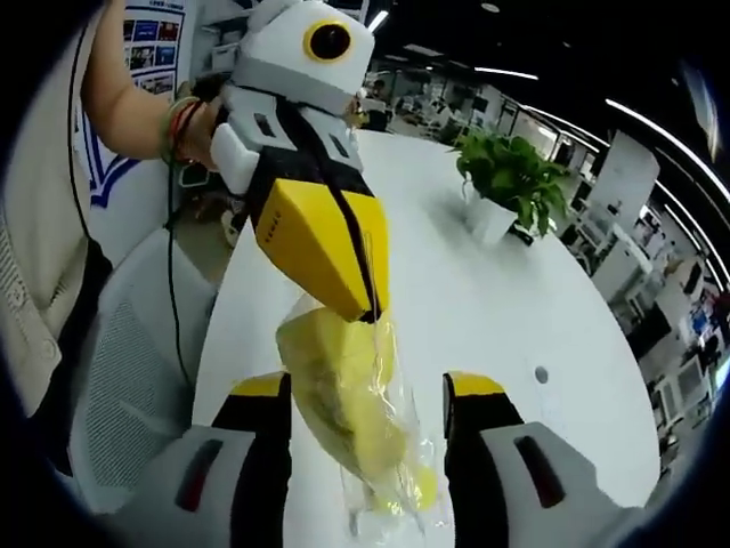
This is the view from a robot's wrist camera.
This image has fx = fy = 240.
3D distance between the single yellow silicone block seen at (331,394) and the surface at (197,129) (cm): 20.7
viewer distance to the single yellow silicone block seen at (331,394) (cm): 9.0
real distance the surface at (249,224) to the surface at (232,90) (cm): 50.7
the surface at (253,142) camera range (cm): 7.6
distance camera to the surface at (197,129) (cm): 13.2
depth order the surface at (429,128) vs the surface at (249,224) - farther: surface at (429,128)
